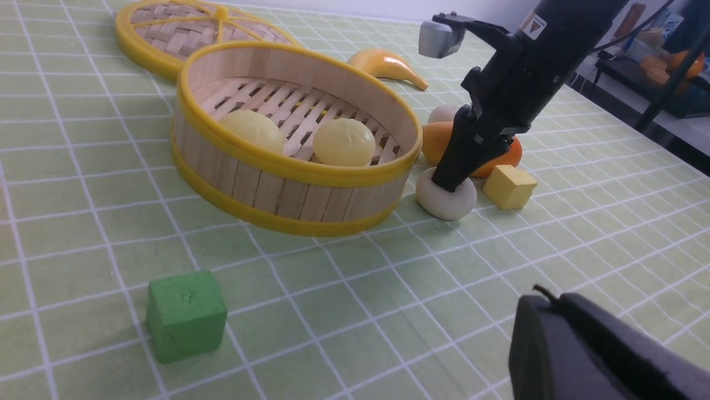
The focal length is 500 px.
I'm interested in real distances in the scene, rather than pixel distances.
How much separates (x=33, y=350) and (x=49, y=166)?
163 millimetres

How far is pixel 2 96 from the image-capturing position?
16.54 inches

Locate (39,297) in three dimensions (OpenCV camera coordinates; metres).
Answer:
(-0.185, 0.053, 0.291)

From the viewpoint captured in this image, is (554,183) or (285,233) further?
(554,183)

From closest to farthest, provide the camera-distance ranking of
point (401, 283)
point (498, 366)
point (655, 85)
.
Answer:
point (498, 366) → point (401, 283) → point (655, 85)

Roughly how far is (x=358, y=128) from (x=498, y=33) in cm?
13.8

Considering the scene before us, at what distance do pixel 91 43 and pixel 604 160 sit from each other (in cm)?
68.0

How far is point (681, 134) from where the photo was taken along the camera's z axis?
1027mm

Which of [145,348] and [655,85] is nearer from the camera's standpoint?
[145,348]

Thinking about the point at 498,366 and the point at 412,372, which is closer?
the point at 412,372

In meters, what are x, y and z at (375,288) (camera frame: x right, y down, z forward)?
(0.013, 0.062, 0.381)

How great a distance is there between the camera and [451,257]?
0.440m

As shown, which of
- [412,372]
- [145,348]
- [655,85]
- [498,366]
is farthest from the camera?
[655,85]

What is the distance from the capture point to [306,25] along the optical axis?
2.608 ft

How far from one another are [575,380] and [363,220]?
1.114ft

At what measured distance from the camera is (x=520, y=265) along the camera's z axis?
46.4cm

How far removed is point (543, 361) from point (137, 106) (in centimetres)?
46.5

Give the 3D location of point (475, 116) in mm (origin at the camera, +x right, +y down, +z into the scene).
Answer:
(101, -77, 432)

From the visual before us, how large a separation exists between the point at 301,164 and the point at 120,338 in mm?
161

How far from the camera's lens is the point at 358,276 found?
38.5 centimetres

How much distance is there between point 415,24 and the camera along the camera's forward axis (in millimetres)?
999

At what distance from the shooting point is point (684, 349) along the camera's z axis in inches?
17.28

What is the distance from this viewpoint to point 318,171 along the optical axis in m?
0.368
